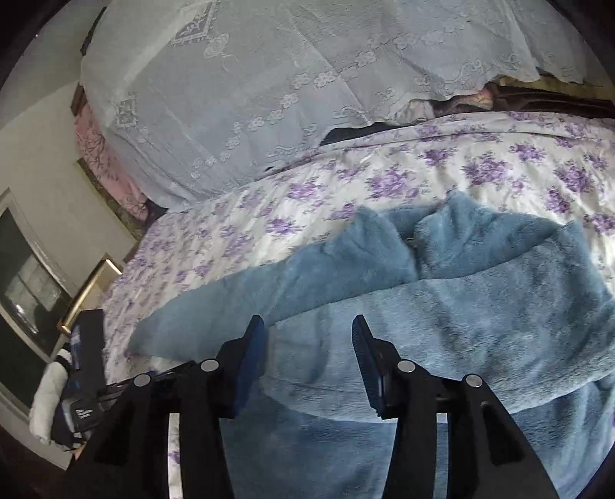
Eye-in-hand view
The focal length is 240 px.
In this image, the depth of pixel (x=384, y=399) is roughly 7 centimetres.
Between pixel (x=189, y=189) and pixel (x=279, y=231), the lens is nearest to pixel (x=279, y=231).
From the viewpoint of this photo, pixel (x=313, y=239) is 34 centimetres away.
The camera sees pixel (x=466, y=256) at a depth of 18 centimetres.
